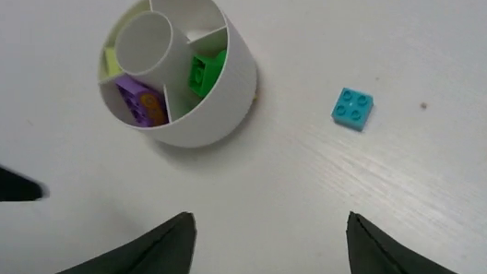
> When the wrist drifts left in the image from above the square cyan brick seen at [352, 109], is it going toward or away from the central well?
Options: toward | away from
toward
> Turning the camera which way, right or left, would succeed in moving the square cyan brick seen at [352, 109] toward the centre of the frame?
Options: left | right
right
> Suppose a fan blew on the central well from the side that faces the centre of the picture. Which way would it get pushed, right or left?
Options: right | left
left
